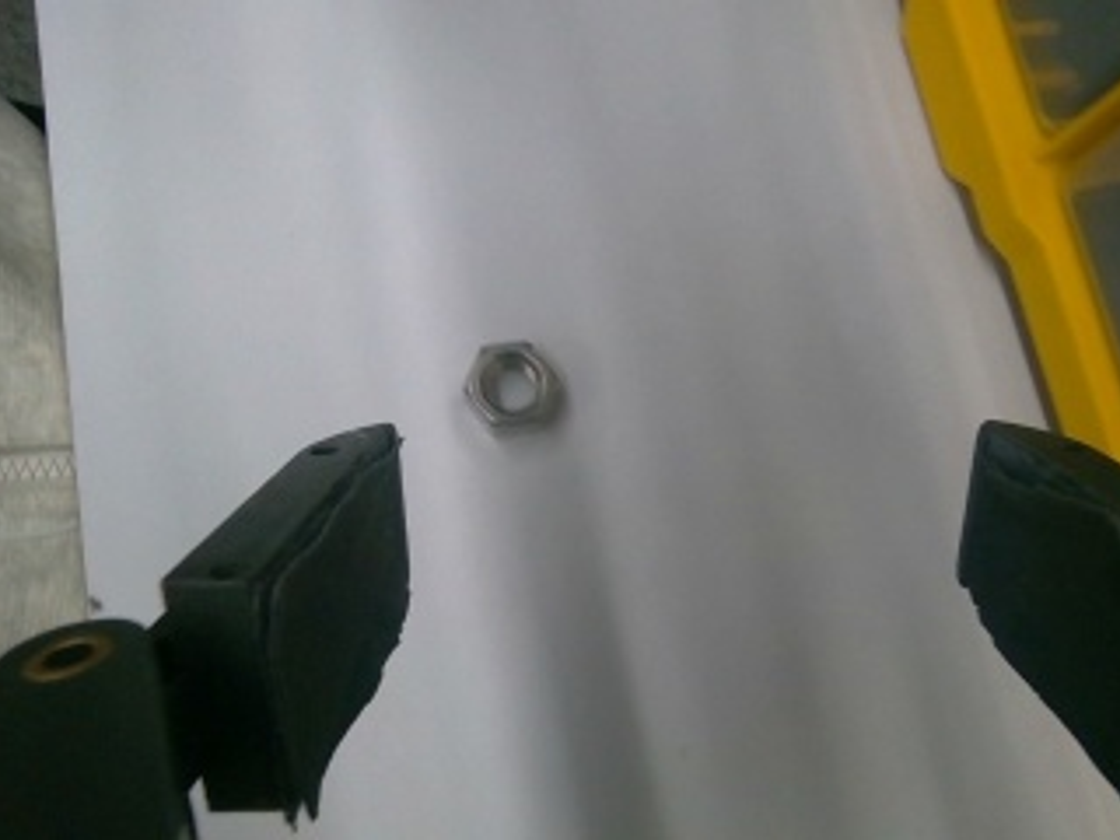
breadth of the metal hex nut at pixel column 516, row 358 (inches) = 0.9
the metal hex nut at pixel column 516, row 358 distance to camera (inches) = 7.5
